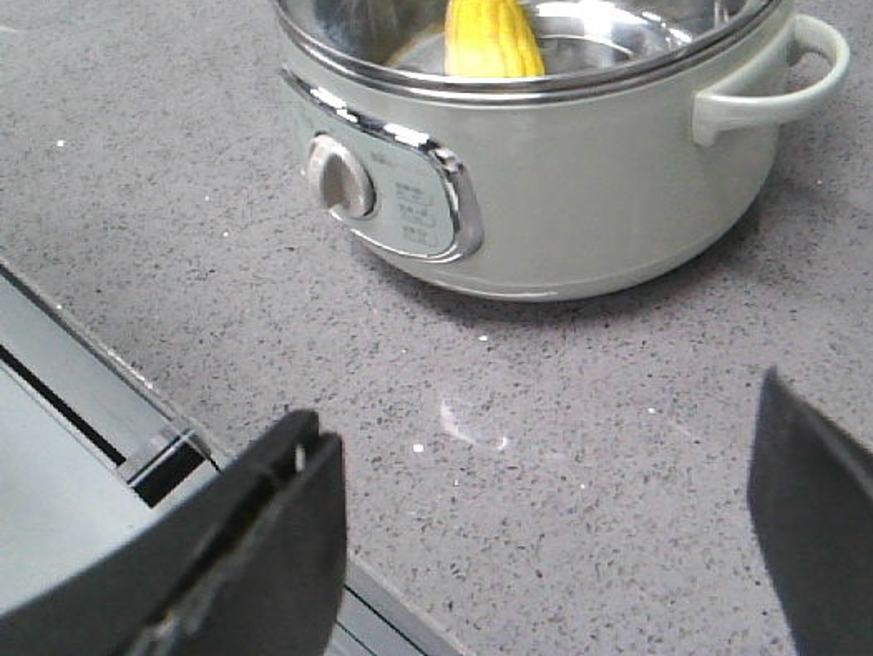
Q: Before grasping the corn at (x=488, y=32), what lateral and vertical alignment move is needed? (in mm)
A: left 24, up 23
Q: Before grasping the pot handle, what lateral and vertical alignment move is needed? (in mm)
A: right 70, up 6
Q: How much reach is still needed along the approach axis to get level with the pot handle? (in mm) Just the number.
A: 213
